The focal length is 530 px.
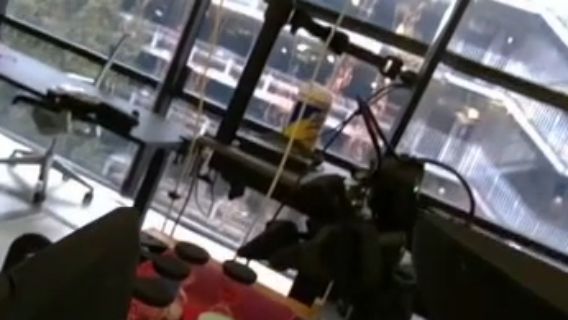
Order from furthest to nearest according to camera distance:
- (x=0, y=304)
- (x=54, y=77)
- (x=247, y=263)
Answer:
(x=54, y=77) > (x=247, y=263) > (x=0, y=304)

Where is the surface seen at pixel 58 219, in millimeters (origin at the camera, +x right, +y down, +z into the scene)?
(-1262, 330, 2854)

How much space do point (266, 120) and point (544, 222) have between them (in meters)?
1.761

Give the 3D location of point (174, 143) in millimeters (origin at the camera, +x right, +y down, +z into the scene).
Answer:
(-458, -69, 2174)

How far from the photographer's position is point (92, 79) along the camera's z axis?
11.917 feet

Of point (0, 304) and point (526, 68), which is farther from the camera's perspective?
point (526, 68)

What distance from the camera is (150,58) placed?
141.67 inches

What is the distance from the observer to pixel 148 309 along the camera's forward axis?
0.494m

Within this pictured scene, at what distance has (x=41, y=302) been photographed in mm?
64

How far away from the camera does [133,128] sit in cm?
202.3

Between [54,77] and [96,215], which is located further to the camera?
[96,215]

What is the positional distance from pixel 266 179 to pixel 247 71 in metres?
0.273

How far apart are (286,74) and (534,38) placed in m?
1.461

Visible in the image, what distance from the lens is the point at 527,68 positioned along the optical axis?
3278 millimetres

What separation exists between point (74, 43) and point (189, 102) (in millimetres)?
981

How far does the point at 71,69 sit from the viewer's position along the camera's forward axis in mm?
3693

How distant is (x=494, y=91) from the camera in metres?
3.322

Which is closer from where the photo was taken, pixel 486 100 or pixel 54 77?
pixel 54 77

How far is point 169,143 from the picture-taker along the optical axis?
2.141 meters

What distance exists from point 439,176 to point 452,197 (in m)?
0.145

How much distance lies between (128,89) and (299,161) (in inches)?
103.81

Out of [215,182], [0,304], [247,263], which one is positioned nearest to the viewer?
[0,304]

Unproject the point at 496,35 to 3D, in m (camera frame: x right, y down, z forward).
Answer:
(1.251, -0.747, 3.280)
